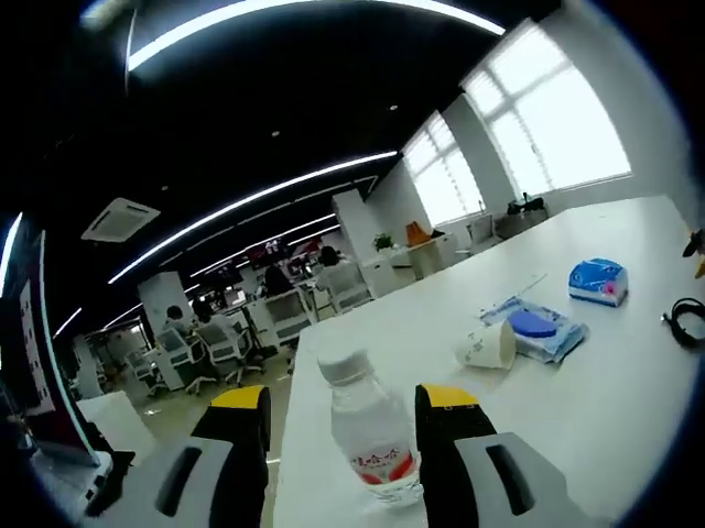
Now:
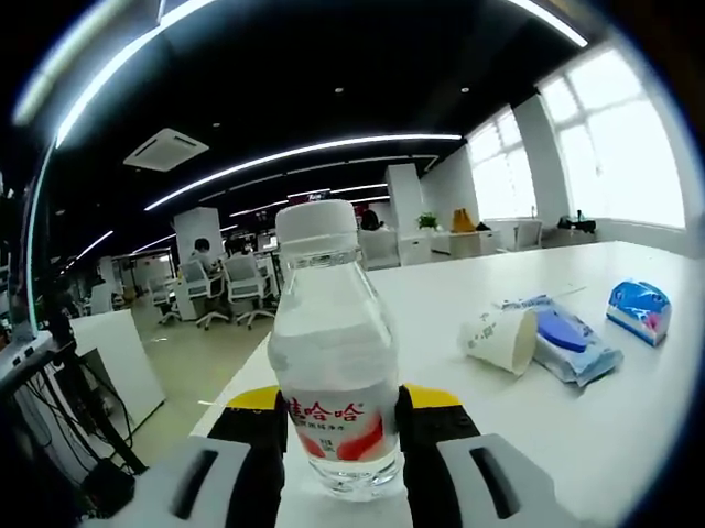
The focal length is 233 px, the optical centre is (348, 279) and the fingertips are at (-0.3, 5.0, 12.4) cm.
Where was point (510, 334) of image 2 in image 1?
[495, 343]
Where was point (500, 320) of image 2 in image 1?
[485, 335]
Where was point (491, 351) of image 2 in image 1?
[484, 358]
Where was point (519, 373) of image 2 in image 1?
[508, 367]
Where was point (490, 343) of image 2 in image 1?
[481, 353]
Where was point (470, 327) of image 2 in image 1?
[463, 346]
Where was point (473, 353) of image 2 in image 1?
[470, 363]
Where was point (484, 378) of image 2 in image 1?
[483, 379]
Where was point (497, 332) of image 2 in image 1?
[484, 344]
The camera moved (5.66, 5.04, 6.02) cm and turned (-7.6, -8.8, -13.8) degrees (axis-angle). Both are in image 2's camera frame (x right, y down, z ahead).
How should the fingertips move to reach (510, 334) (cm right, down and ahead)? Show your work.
Same point in image 1: (495, 343)
Lens distortion: too large to triangulate
Depth by eye ≈ 18.4 cm
Right of the camera ≈ 16.0 cm
Down from the camera ≈ 5.4 cm
Offset = (right, down, depth) - fingertips = (16.0, 5.4, 18.4) - (-0.3, 5.0, 12.4) = (16.3, 0.4, 6.0) cm
Between the fingers? no
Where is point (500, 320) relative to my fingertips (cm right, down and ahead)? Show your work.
Same point in image 1: (485, 335)
Lens distortion: too large to triangulate
Depth by eye ≈ 20.7 cm
Right of the camera ≈ 16.2 cm
Down from the camera ≈ 4.4 cm
Offset = (right, down, depth) - fingertips = (16.2, 4.4, 20.7) - (-0.3, 5.0, 12.4) = (16.5, -0.6, 8.3) cm
Between the fingers? no
